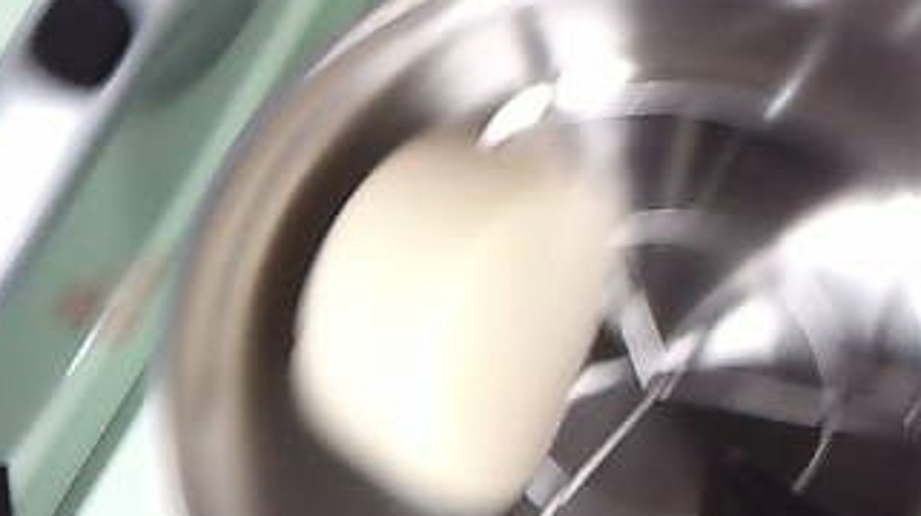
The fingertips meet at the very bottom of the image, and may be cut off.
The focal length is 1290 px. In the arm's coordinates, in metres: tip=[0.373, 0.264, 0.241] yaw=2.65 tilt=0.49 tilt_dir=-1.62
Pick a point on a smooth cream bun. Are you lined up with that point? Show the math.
Smooth cream bun: pixel (449, 322)
Spot straight below the gripper: (473, 410)
Gap right in the picture ≈ -0.003 m
Gap up in the picture ≈ 0.014 m
Picture right, in the arm's axes = (cos(yaw), sin(yaw)) = (cos(2.65), sin(2.65)) = (-0.882, 0.472)
Picture up, in the arm's axes = (-sin(yaw), cos(yaw)) = (-0.472, -0.882)
Move = gap right × picture right + gap up × picture up = -0.003 × (-0.882, 0.472) + 0.014 × (-0.472, -0.882) = (-0.004, -0.014) m
New position = tip + move = (0.373, 0.264) + (-0.004, -0.014) = (0.369, 0.250) m
Length of the move = √((-0.004)² + (-0.014)²) = 0.015 m
Lined up (within 0.02 m)? 0.015 < 0.02, so yes
